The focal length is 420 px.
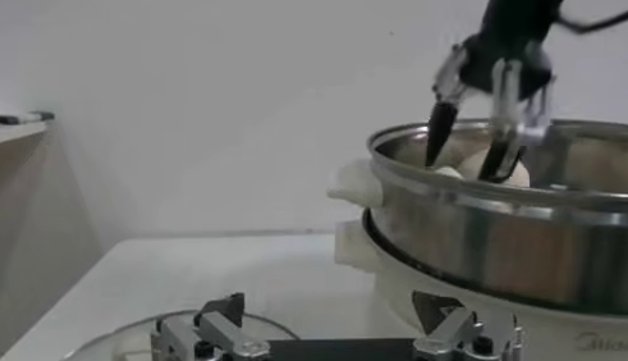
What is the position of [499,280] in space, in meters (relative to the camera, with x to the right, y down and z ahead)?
(0.115, 0.063, 0.259)

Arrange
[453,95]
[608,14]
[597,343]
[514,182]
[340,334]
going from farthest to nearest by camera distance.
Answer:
[608,14], [340,334], [514,182], [453,95], [597,343]

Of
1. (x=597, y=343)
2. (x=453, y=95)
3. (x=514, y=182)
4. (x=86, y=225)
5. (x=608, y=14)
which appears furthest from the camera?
(x=86, y=225)

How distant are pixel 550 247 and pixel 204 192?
58.3cm

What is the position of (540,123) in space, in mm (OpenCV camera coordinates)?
(162, -40, 303)

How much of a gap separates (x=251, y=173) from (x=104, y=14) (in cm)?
32.9

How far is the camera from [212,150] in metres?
0.703

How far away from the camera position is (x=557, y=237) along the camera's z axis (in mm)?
238

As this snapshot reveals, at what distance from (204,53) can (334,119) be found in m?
0.229

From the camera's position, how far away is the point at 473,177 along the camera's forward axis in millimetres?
433

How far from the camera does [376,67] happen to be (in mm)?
667

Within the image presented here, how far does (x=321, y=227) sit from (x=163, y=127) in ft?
1.038

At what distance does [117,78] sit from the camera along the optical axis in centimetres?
67.0

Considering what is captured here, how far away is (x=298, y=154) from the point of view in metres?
0.706

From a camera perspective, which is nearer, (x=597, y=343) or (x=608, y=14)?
(x=597, y=343)

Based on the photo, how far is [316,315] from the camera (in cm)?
50.3

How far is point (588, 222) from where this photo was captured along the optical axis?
230 mm

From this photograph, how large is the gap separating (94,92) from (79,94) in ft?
0.077

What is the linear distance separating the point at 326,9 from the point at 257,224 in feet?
1.205

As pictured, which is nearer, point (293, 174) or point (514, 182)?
point (514, 182)

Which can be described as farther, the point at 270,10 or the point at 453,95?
the point at 270,10

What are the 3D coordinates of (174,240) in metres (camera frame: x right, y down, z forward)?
(-0.241, 0.103, 0.717)

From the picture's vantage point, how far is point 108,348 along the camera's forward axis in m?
0.445
